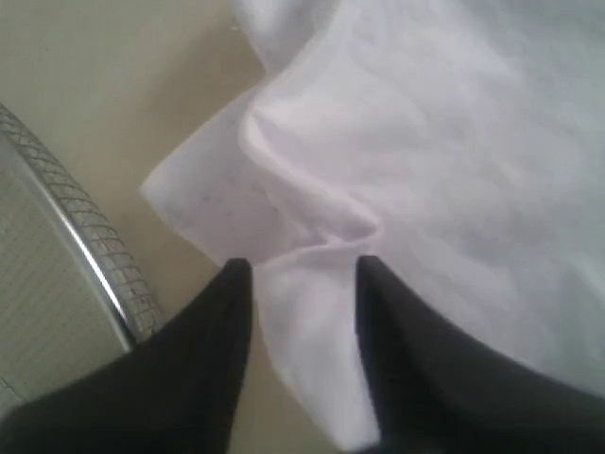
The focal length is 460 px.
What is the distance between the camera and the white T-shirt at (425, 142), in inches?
6.8 inches or so.
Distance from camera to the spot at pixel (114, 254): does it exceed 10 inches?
nope
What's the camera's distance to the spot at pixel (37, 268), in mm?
Close to 257 millimetres.
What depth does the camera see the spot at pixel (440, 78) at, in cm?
Looks like 17.4 centimetres.
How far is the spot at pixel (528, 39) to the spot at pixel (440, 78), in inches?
Somewhere around 1.3 inches.
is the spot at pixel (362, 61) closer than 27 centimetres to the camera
yep
